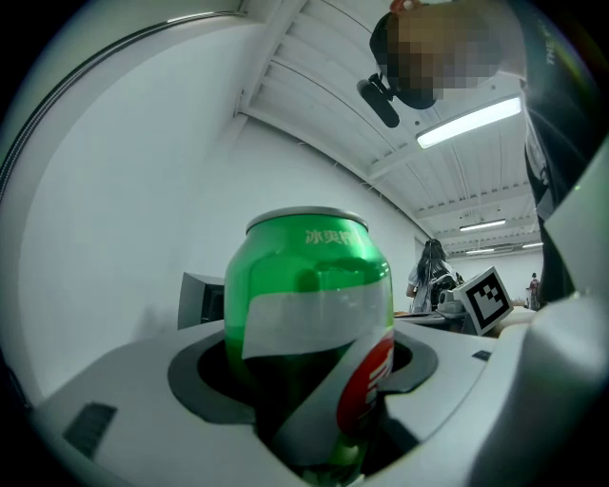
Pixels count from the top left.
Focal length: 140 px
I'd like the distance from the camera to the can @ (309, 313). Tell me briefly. Maybe 0.2 ft.
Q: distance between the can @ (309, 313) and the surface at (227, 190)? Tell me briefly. Around 4.6 ft, point to point.
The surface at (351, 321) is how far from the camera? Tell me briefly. Estimated at 0.2 ft.
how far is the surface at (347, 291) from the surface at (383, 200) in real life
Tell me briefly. About 9.4 ft.
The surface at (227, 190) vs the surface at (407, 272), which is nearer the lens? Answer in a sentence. The surface at (227, 190) is in front.
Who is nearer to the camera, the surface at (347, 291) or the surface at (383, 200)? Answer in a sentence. The nearer one is the surface at (347, 291).
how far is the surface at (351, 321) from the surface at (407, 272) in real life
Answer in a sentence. My estimate is 11.0 ft.
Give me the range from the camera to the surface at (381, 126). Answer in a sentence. It's roughly 4.2 ft from the lens.
